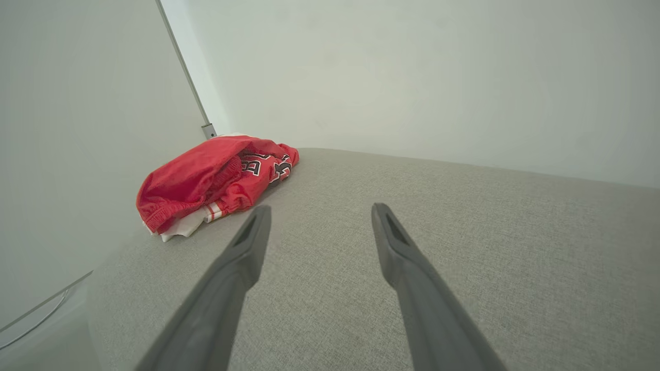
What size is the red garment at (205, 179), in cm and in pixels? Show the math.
Real size ≈ 27.2 cm
Endpoints: (136, 201), (297, 152)
Size in pixels = √((297 - 136)² + (201 - 152)²) = 168 px
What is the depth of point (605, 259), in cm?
18.3
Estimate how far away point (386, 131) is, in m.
0.62
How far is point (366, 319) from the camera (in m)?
0.19
